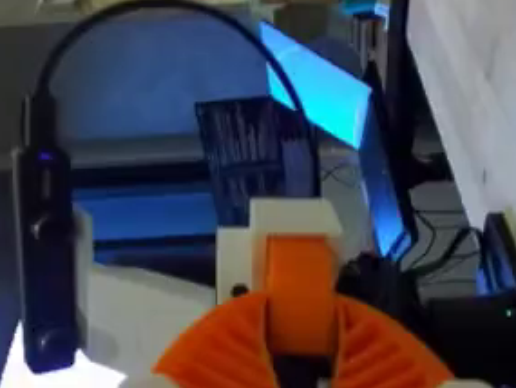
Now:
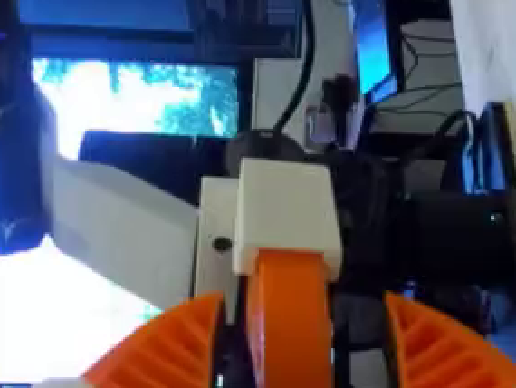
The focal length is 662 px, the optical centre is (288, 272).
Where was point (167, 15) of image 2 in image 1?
[197, 221]
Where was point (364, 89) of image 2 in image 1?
[383, 250]
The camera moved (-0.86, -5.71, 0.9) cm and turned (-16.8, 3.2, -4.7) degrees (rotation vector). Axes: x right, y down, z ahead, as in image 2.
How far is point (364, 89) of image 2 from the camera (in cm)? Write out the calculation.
Same point in image 1: (383, 250)
Lens distortion: small
Without the rotation = (383, 250) rotated by (16.8, -3.2, 4.7) degrees = (359, 56)
Parallax in y = 56 - 89 = -33 px
Pixels from centre = 56 - 272 = -216 px
Depth = (focal length * move down - pixels from centre * move ahead) / parallax = (662 * (-5.71) - (-216) * 0.9) / (-33) = (-3780.02 - (-194.4)) / (-33) = -3585.62 / (-33) = 108.7 cm
